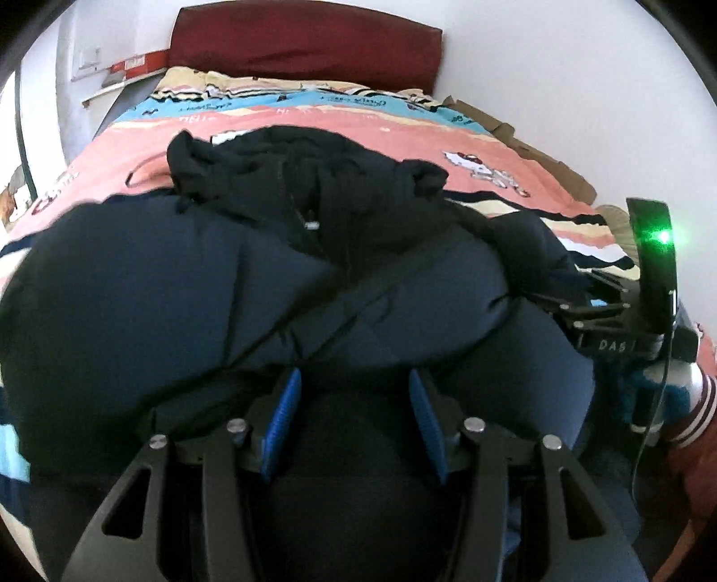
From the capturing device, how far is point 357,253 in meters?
0.222

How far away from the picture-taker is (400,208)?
275mm

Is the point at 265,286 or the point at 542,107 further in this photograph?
the point at 542,107

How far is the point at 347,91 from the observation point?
98.0cm

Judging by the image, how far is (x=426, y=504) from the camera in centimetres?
6.1

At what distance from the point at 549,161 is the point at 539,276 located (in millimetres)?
907

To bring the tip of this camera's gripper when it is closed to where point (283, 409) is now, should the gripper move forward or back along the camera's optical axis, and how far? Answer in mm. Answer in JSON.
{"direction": "back", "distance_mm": 44}

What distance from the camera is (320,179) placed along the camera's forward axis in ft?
0.902

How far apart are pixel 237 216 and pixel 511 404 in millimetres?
218

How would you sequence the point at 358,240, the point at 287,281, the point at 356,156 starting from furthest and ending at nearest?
the point at 356,156
the point at 358,240
the point at 287,281

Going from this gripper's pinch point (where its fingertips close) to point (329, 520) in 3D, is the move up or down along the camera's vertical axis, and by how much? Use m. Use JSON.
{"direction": "down", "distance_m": 0.024}

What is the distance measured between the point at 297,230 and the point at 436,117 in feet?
3.434

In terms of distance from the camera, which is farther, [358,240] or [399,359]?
[358,240]

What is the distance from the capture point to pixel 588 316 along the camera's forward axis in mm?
133

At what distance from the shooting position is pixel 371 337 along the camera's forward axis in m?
0.119

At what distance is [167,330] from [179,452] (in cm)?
6.2

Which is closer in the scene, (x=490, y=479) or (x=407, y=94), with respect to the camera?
(x=490, y=479)

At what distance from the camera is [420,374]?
4.20 inches

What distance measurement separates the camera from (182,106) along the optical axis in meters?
0.620

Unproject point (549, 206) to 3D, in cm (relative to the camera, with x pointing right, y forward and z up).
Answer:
(51.1, 55.5, 25.3)

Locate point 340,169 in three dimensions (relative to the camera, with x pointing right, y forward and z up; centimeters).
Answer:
(-1.6, 30.3, 16.1)

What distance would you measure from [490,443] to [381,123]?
84.0 centimetres

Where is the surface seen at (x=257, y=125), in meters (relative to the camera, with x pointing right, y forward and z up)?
(-0.219, 0.502, 0.402)

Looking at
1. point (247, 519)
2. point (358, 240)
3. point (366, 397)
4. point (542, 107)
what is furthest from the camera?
point (542, 107)

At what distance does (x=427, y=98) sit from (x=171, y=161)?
1414 mm

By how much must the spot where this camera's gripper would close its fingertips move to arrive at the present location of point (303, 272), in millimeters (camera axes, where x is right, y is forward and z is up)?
(-26, 8, 50)

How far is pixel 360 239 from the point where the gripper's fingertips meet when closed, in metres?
0.137
